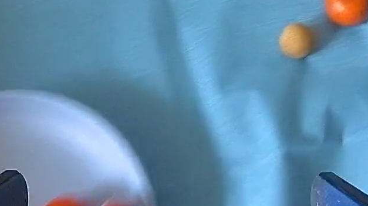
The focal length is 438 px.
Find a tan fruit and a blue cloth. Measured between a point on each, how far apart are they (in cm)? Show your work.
Tan fruit: at (297, 41), depth ≈ 30.3 cm
Blue cloth: at (68, 31), depth ≈ 34.5 cm
Gap in the image plane ≈ 17.3 cm
Depth gap = 34.5 − 30.3 = 4.2 cm
Total distance = √(gap in the image plane² + depth gap²) = √(17.3² + 4.2²) = 17.8 cm
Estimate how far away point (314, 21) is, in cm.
32.9
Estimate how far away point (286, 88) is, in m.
0.298
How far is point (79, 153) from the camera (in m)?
0.274
